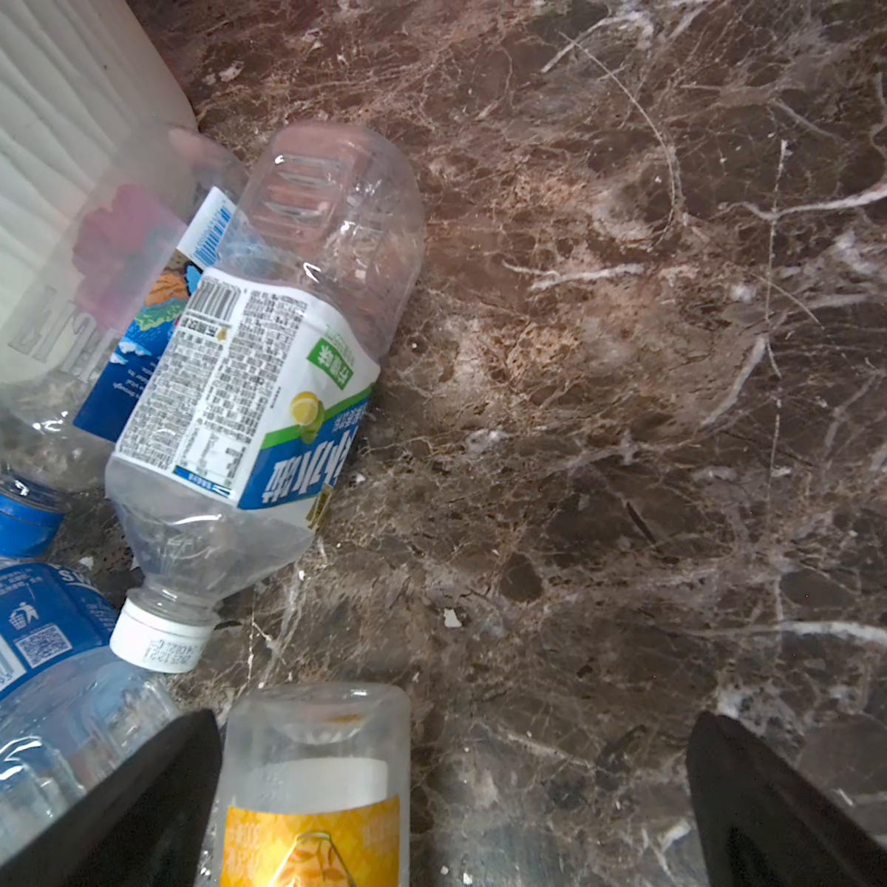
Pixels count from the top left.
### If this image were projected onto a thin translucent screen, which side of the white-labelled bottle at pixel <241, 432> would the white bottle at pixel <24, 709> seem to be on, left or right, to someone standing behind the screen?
right

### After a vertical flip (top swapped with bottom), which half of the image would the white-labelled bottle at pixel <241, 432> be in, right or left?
left

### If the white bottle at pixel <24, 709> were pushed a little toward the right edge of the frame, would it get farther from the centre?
no

